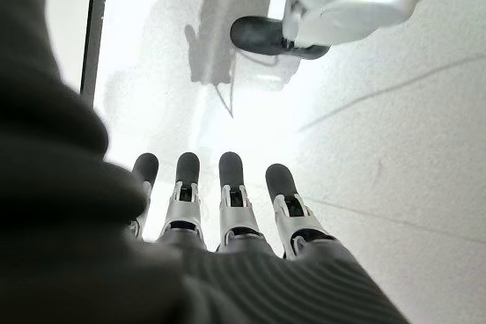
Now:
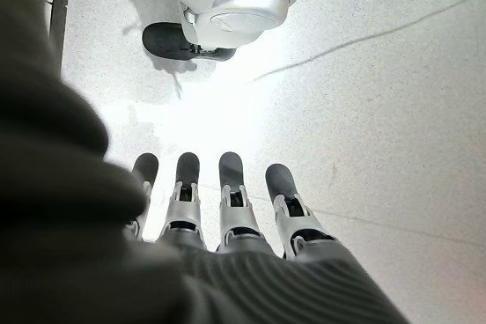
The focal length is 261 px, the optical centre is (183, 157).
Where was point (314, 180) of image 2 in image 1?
[356, 177]
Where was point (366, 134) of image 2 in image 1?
[419, 125]
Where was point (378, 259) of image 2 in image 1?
[432, 271]
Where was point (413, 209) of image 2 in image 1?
[475, 214]
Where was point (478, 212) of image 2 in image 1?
out of view
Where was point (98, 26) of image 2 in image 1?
[131, 20]
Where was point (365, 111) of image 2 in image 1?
[417, 100]
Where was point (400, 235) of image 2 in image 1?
[459, 244]
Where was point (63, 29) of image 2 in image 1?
[100, 24]
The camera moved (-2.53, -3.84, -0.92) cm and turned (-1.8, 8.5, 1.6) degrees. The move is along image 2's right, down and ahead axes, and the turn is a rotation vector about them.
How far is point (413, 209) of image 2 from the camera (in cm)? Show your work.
Match in image 1: (475, 214)
Lens distortion: too large to triangulate
Estimated depth ≈ 59.2 cm
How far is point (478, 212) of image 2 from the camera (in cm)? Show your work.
Match in image 1: out of view, so can't triangulate
Estimated depth ≈ 58.2 cm
